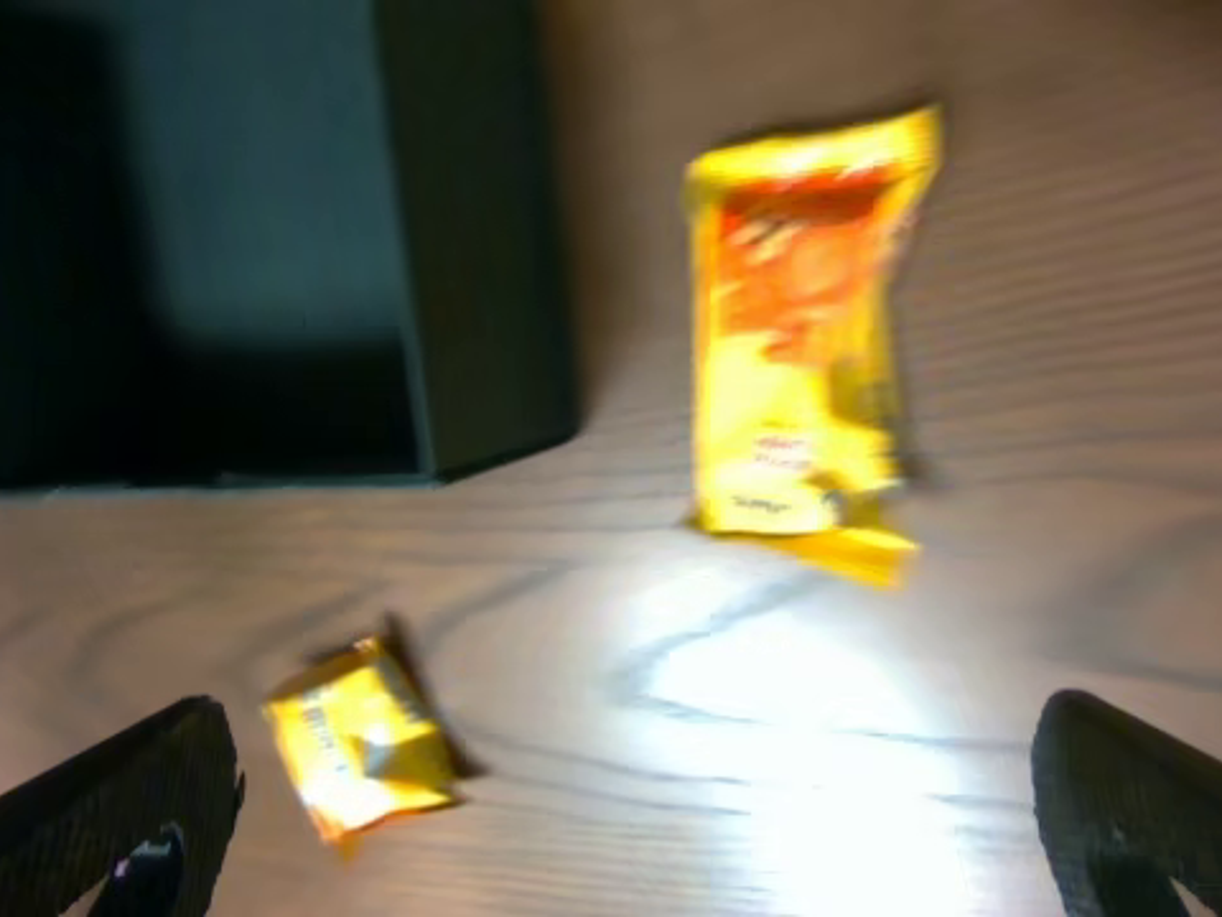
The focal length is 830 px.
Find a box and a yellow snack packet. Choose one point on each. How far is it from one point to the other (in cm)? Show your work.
Box: pixel (235, 177), depth ≈ 31.3 cm
Yellow snack packet: pixel (800, 202), depth ≈ 21.5 cm
Offset in the image plane ≈ 19.8 cm
Depth offset = 31.3 - 21.5 = 9.8 cm
Straight-line distance = sqrt(offset in the image plane^2 + depth offset^2) = sqrt(19.8^2 + 9.8^2) = 22.1 cm
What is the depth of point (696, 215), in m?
0.248
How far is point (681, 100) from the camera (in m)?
0.244
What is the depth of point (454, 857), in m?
0.332
